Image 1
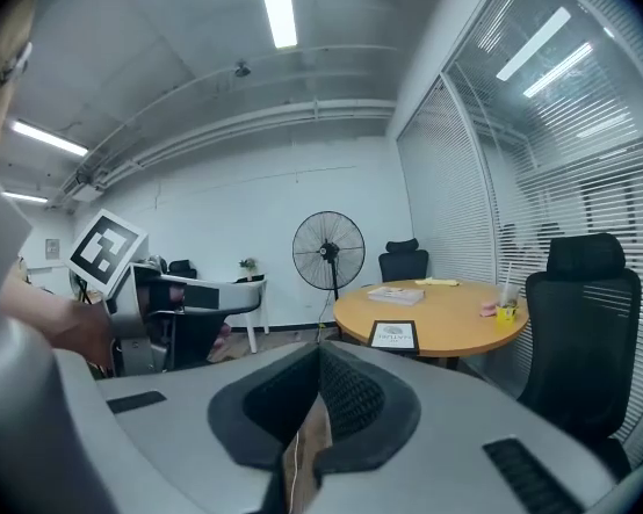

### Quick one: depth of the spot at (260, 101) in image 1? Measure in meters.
1.88

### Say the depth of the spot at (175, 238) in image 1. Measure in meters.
2.30

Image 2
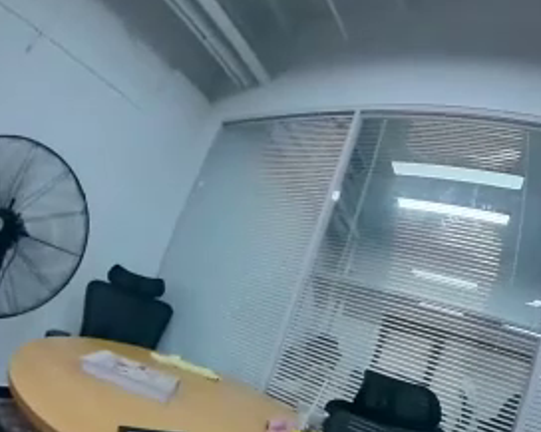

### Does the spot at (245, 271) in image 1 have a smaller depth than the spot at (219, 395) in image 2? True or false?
False.

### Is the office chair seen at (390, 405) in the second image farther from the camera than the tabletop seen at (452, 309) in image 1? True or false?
True.

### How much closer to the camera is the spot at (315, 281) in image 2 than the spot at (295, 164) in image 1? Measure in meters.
0.81

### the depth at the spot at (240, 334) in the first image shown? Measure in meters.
2.21

